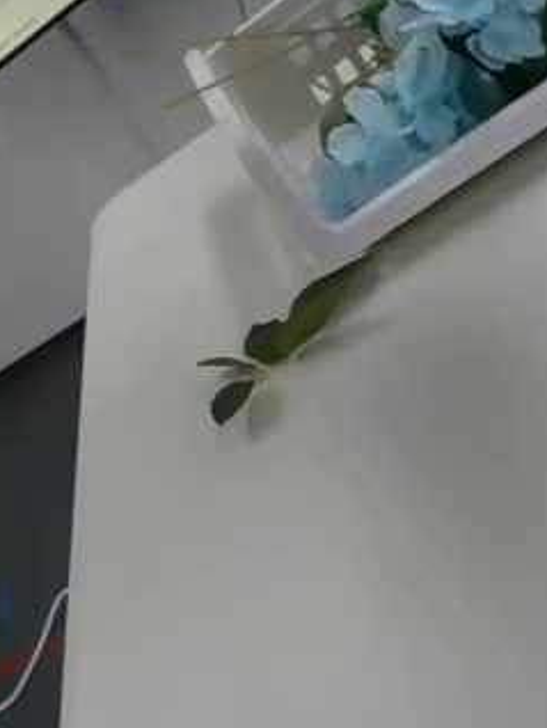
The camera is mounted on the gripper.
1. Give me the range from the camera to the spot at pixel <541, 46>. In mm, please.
approx. 576 millimetres
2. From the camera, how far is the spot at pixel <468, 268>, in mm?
approx. 540 millimetres
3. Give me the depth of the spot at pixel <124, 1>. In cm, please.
approx. 212.5 centimetres
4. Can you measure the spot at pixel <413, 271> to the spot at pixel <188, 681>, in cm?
approx. 28.4 centimetres
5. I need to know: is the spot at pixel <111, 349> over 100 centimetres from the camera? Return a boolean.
false
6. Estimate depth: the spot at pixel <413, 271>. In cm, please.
approx. 57.0 centimetres
